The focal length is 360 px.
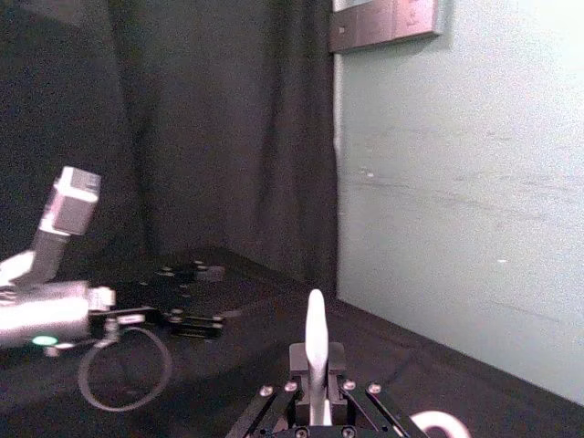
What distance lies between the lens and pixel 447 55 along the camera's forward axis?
720 millimetres

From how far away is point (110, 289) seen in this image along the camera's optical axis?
1.289 ft

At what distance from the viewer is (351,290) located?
3.365ft

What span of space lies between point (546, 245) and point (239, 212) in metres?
0.676

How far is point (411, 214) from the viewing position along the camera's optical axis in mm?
846

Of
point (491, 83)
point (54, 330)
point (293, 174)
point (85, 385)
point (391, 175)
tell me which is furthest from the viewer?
point (293, 174)

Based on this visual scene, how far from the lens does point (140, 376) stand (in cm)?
44.8

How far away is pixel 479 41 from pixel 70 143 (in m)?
0.820

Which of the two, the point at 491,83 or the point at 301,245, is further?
the point at 301,245

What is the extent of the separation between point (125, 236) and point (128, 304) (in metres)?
0.492

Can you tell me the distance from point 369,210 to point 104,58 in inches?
26.82

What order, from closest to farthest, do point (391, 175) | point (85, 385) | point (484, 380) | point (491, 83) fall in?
point (85, 385)
point (484, 380)
point (491, 83)
point (391, 175)

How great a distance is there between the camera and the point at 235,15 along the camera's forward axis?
2.640 ft

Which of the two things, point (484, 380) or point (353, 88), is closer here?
point (484, 380)

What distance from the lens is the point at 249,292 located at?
680mm

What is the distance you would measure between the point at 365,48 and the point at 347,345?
675 mm

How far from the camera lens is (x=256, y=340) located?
0.523m

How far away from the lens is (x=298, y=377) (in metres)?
0.139

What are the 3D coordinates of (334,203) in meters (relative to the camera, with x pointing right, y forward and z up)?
(0.114, 0.958, 0.045)

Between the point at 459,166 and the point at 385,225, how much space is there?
0.233m

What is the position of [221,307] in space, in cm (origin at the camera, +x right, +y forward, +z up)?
(-12.1, 62.0, -15.2)

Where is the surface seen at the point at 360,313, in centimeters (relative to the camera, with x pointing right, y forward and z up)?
(11.4, 59.0, -15.4)
